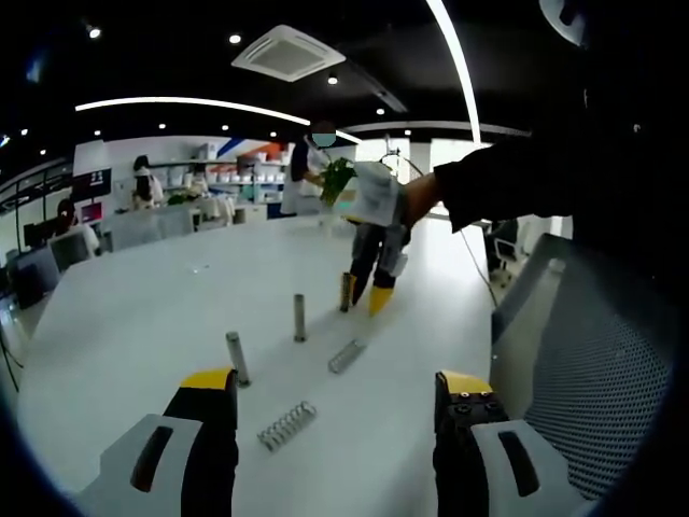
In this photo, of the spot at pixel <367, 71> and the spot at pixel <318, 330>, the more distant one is the spot at pixel <367, 71>.
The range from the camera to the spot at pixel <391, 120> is 4.14 metres.
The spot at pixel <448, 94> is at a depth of 2.74 metres.
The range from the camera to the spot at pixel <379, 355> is 0.24 metres.
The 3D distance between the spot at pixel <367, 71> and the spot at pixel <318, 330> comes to 3.66 metres.
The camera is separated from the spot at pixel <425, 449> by 0.13 metres.
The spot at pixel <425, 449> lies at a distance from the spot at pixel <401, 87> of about 4.23 metres.
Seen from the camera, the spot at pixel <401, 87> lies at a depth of 2.83 metres.
